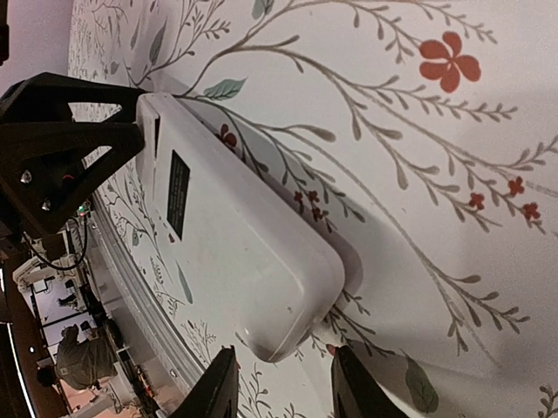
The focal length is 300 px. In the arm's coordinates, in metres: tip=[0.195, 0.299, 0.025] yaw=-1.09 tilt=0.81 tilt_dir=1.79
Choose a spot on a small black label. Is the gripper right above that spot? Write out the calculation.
Small black label: at (179, 180)
Going straight down, the gripper lands at: (284, 360)
Offset right in the image: about -0.054 m
Offset up in the image: about 0.057 m
Image right, in the arm's axes = (cos(yaw), sin(yaw)) = (cos(-1.09), sin(-1.09)) = (0.462, -0.887)
Image up, in the arm's axes = (-sin(yaw), cos(yaw)) = (0.887, 0.462)
Move = offset right * image right + offset up * image up = -0.054 * (0.462, -0.887) + 0.057 * (0.887, 0.462) = (0.026, 0.074) m
Target = tip + move = (0.195, 0.299) + (0.026, 0.074) = (0.221, 0.373) m
Length of the move = sqrt(0.026^2 + 0.074^2) = 0.078 m
Lined up (within 0.02 m)? 0.078 >= 0.02, so no
